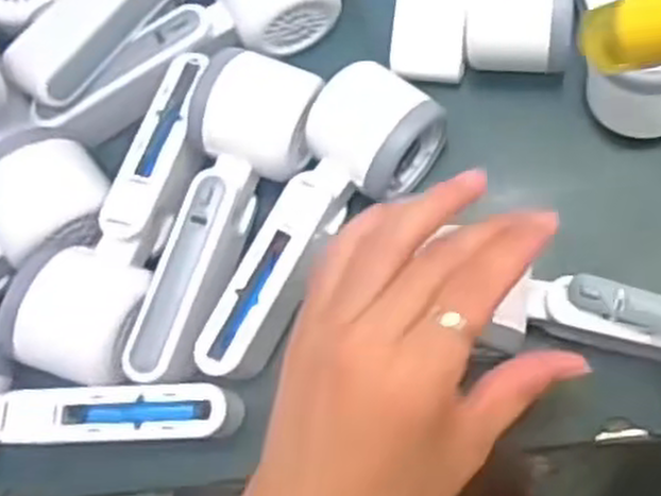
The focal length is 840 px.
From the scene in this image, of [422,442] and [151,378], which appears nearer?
[422,442]

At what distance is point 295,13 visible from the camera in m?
0.445

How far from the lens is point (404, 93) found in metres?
0.422

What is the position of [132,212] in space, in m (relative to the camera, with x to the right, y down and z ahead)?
(-0.094, -0.019, 0.428)

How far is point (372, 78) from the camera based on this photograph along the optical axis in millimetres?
424

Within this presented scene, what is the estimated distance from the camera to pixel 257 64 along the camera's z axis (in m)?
0.430

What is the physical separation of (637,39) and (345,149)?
0.656ft

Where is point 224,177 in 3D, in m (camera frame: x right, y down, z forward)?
(-0.050, -0.035, 0.423)

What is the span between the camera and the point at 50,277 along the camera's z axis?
0.426 meters

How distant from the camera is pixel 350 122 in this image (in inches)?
16.68

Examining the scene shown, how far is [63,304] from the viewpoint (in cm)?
42.4

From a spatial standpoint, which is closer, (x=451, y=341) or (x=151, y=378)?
(x=451, y=341)

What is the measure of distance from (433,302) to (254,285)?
0.403 feet

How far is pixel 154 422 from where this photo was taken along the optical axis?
1.322 feet

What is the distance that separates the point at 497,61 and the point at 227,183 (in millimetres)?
155

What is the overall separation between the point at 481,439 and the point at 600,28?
164mm

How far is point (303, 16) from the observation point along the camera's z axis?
44.9cm

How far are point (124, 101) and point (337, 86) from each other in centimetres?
11.4

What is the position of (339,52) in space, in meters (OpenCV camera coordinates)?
(0.005, -0.115, 0.489)
